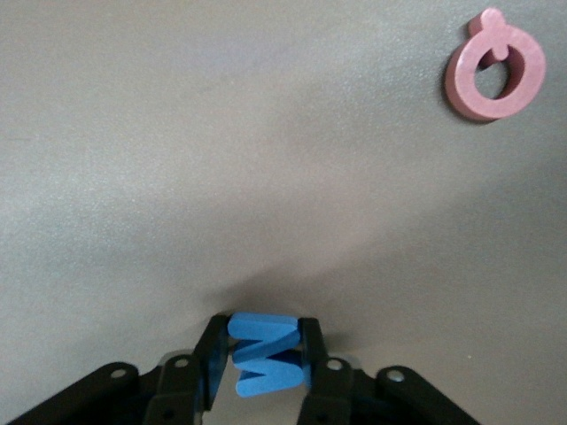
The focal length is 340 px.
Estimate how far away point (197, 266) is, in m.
0.149
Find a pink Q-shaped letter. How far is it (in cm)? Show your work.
Pixel: (497, 42)
Edges: (457, 50), (537, 92)
Size in the image = sqrt((537 - 457)**2 + (92 - 50)**2) = 90 px
True size ~ 3.5 cm
Depth = focal length * true size / size in the image = 340 * 3.5 / 90 = 13.2 cm
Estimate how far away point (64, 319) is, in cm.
15.6
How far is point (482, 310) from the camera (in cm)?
15.0
